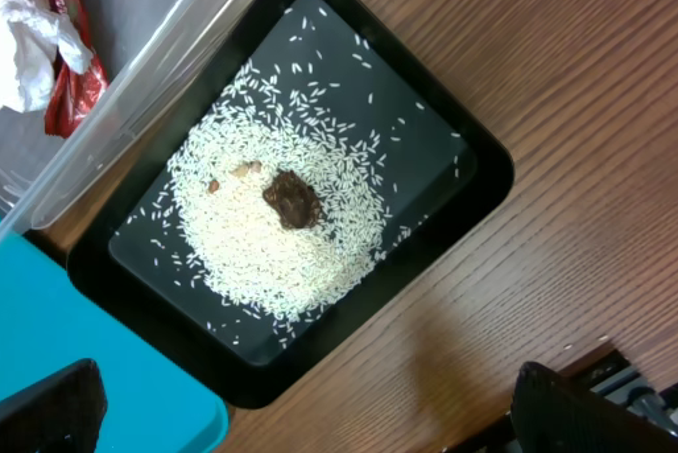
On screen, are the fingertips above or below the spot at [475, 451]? above
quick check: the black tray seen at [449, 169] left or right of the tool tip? right
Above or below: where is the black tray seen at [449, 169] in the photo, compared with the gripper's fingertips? above
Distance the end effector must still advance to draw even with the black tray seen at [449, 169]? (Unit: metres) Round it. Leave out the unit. 0.22
